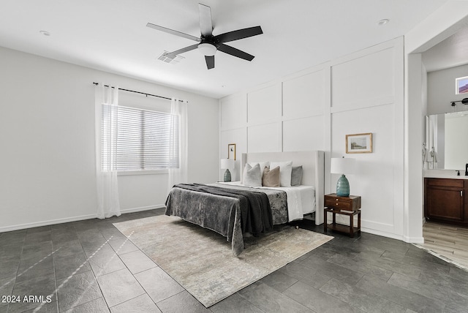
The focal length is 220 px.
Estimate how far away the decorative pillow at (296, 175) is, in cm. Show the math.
Edges: (297, 166), (296, 186)
True size: about 39.0 cm
Size in the image = sqrt((297 - 296)^2 + (186 - 166)^2) = 20 px
Depth = focal length * true size / size in the image = 220 * 39.0 / 20 = 429.0 cm
